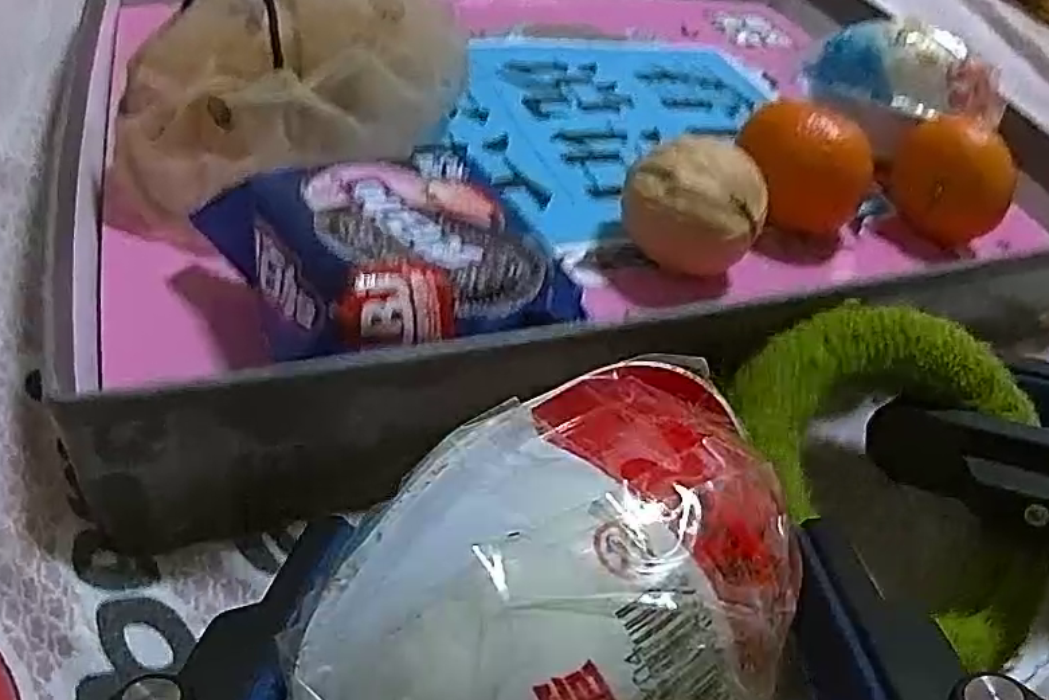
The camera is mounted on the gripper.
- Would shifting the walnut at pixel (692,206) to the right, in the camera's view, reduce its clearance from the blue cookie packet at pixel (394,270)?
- no
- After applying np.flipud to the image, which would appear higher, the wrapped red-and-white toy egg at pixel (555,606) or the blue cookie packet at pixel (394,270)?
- the wrapped red-and-white toy egg
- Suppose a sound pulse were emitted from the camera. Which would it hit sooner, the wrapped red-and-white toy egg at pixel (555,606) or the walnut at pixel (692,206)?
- the wrapped red-and-white toy egg
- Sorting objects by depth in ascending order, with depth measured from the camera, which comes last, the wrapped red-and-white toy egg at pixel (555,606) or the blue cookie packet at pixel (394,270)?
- the blue cookie packet
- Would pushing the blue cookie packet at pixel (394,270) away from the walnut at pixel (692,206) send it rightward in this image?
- no
